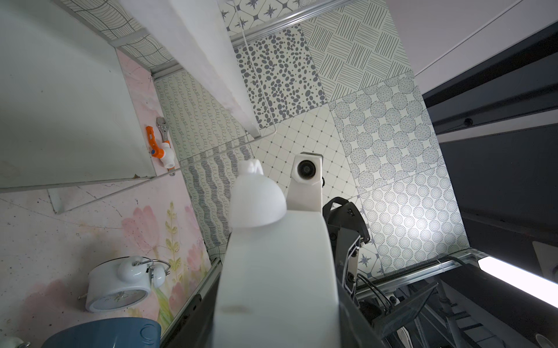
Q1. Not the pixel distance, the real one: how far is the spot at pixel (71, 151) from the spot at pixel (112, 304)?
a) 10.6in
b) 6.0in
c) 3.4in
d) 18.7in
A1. a

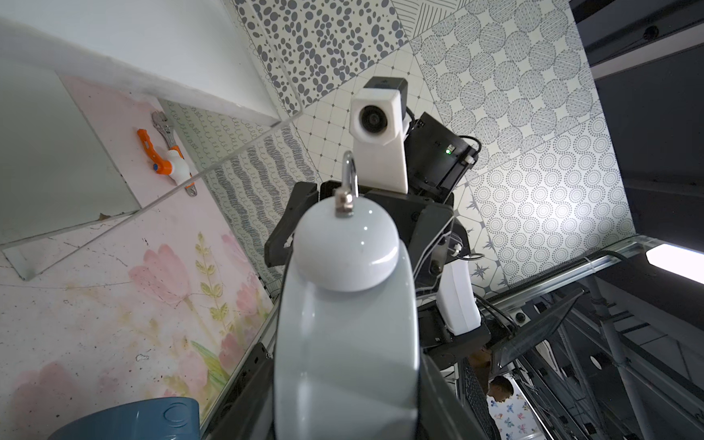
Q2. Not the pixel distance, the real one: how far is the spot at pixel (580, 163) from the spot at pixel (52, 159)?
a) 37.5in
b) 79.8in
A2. a

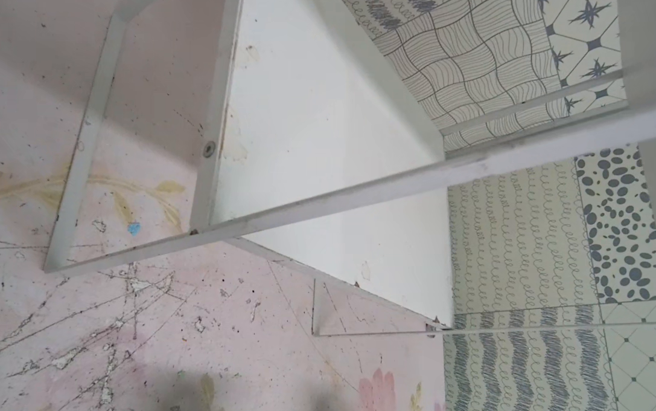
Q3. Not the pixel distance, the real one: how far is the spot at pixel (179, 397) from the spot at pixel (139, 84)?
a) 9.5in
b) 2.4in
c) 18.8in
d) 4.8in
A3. a

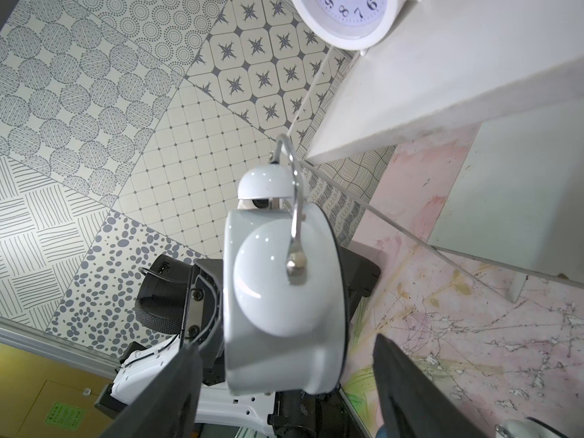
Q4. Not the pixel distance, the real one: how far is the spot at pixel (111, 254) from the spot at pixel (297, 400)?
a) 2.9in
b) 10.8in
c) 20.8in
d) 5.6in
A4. c

